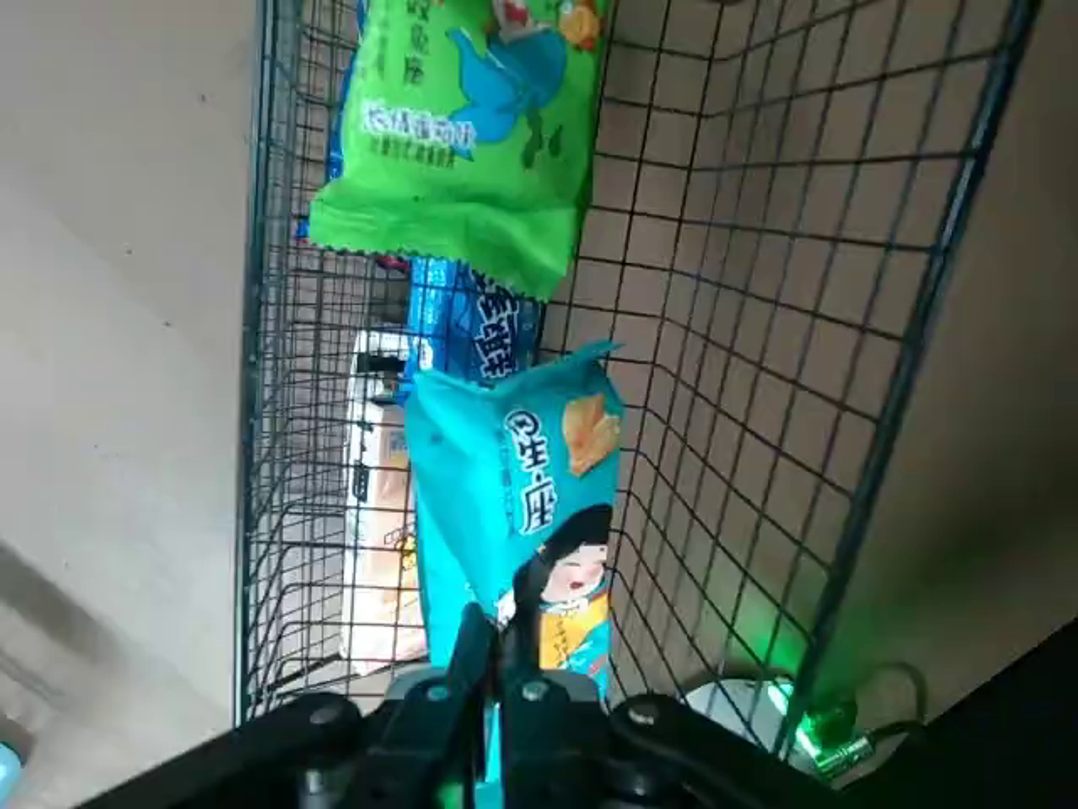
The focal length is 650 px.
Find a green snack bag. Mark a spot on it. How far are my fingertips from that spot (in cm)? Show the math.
Where the fingertips would meet: at (505, 636), depth ≈ 15.6 cm
Green snack bag: at (469, 110), depth ≈ 11.9 cm
Forward = object depth − fingertip depth = 11.9 − 15.6 = -3.7 cm
Right of the fingertips ≈ -0.5 cm
Down from the fingertips ≈ -10.9 cm
Distance = √(forward² + right² + down²) = √((-3.7)² + (-0.5)² + (-10.9)²) = 11.5 cm
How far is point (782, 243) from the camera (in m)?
0.54
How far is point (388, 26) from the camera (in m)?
0.11
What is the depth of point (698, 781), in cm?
8.9
